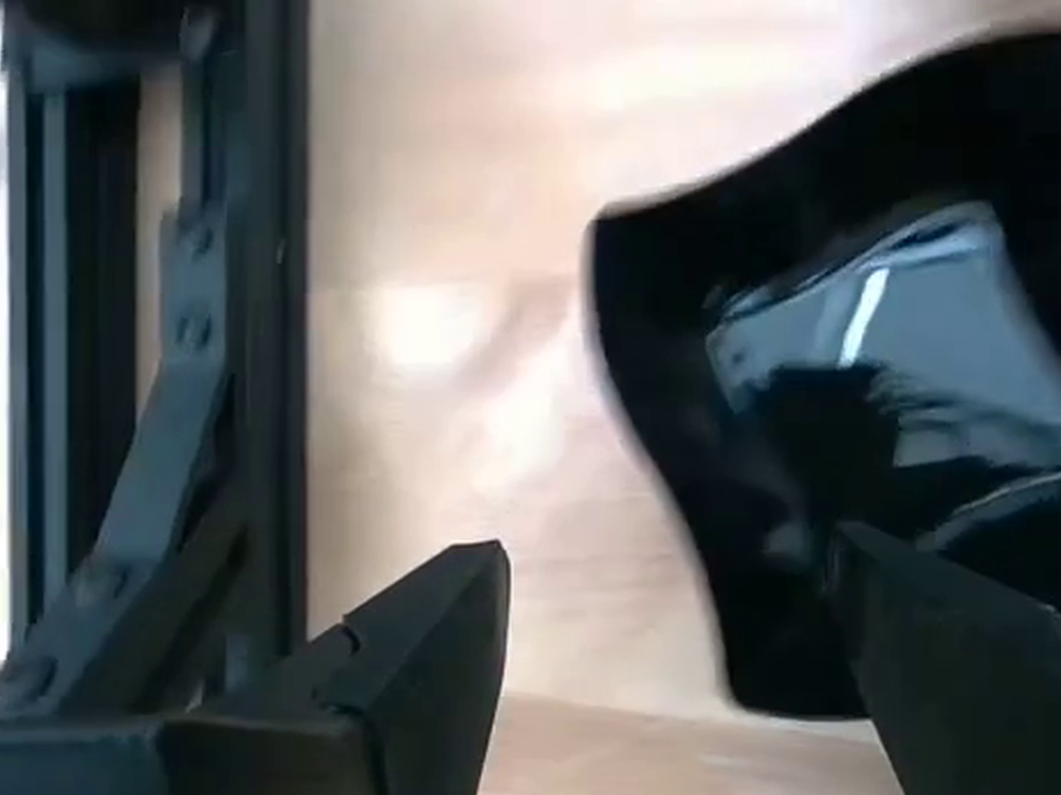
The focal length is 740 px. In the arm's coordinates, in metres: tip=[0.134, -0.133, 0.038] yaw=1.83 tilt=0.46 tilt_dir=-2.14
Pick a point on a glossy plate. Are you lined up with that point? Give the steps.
Glossy plate: at (908, 436)
Going straight down, the gripper lands at: (716, 505)
Error right in the image ≈ 0.037 m
Error up in the image ≈ 0.015 m
Image right, in the arm's axes = (cos(yaw), sin(yaw)) = (cos(1.83), sin(1.83)) = (-0.256, 0.967)
Image up, in the arm's axes = (-sin(yaw), cos(yaw)) = (-0.967, -0.256)
Move = error right * image right + error up * image up = 0.037 * (-0.256, 0.967) + 0.015 * (-0.967, -0.256) = (-0.024, 0.032) m
New position = tip + move = (0.134, -0.133) + (-0.024, 0.032) = (0.110, -0.101) m
Distance to move = sqrt((-0.024)^2 + 0.032^2) = 0.040 m
Lined up (within 0.02 m)? 0.040 >= 0.02, so no
